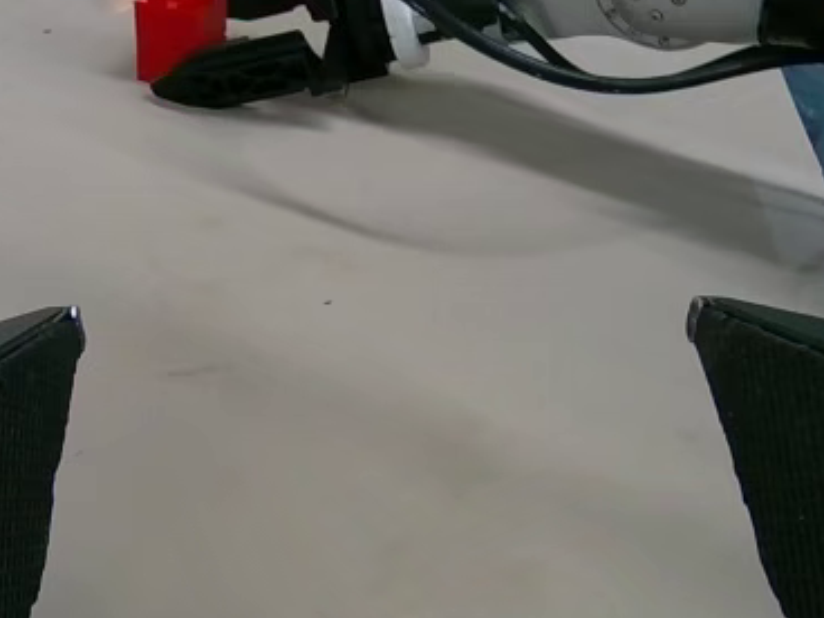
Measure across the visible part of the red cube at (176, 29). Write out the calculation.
Physical size ≈ 3.9 cm
Endpoints: (135, 29), (225, 29)
Apparent size = 225 − 135 = 90 px
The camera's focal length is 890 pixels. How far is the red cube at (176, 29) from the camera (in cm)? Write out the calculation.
Distance from the camera = focal length × physical size / apparent size = 890 × 3.9 / 90 = 38.6 cm
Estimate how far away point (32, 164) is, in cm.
33.2
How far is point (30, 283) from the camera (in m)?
0.271
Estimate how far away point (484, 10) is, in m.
0.364
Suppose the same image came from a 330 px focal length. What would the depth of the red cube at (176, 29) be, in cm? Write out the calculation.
Distance from the camera = focal length × physical size / apparent size = 330 × 3.9 / 90 = 14.3 cm
